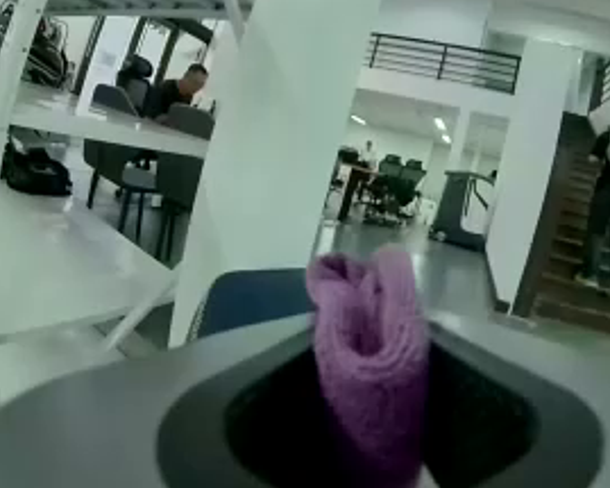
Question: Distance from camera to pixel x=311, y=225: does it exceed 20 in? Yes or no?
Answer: Yes.

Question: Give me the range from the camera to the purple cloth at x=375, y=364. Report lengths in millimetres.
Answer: 87 mm.

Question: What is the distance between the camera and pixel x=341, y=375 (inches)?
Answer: 3.5 in.

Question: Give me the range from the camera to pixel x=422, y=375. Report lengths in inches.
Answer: 3.4 in.

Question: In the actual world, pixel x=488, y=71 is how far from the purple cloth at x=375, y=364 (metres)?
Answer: 6.200 m.

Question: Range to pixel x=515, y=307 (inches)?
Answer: 79.2 in.

